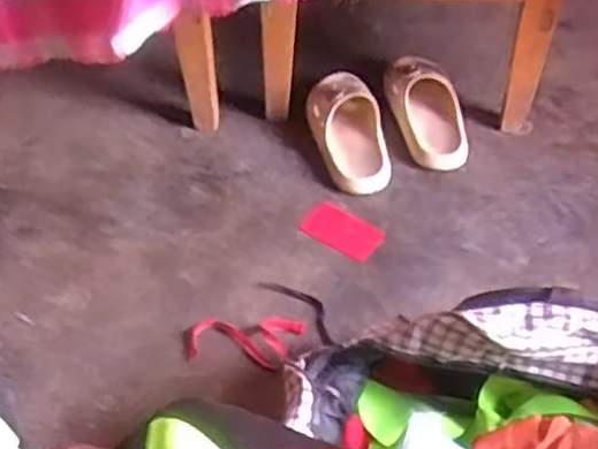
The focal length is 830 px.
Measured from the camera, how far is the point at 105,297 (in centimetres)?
103.4

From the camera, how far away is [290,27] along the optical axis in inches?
44.34

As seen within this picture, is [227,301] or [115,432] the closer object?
[115,432]

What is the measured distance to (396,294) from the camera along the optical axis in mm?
1043

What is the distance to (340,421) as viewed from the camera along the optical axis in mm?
834

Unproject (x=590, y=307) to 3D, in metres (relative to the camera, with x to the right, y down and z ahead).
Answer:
(0.281, 0.081, 0.786)

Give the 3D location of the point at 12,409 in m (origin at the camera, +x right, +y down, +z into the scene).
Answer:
(-0.326, 0.211, 0.936)

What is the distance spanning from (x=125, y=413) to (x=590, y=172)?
69.9 centimetres

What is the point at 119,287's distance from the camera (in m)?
1.043

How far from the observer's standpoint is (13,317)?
3.323 feet

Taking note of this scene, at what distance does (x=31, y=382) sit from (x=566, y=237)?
70.1 centimetres

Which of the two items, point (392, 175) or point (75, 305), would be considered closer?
point (75, 305)

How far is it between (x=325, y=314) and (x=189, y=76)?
39.2 centimetres

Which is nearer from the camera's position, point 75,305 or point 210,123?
point 75,305

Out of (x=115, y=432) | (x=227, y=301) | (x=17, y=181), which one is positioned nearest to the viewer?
(x=115, y=432)

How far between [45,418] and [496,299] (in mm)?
518

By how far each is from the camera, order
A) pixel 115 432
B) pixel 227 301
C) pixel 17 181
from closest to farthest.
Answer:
pixel 115 432 → pixel 227 301 → pixel 17 181

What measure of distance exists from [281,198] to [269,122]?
14.7cm

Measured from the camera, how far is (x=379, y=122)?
3.930 ft

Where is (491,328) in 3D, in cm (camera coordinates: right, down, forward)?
(18.1, 9.8, 76.9)

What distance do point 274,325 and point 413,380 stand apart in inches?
7.08

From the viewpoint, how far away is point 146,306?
1.026 metres

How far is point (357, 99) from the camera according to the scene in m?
1.197
